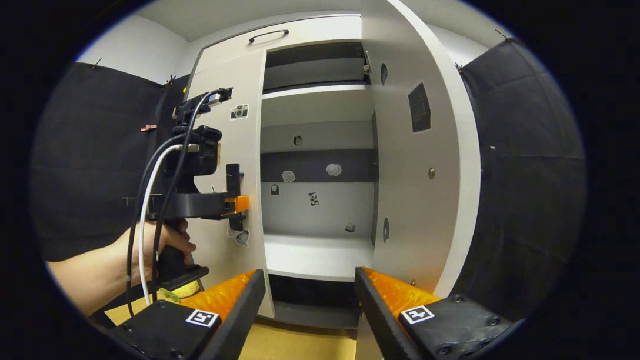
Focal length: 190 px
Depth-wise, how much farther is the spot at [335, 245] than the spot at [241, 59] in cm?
20.3 cm
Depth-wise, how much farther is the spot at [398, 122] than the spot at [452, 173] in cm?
10.7 cm
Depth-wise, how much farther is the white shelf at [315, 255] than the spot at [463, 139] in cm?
40.9 cm
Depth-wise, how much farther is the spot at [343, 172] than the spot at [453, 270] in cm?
57.2 cm
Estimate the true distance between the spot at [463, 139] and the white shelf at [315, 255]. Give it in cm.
49.5 cm
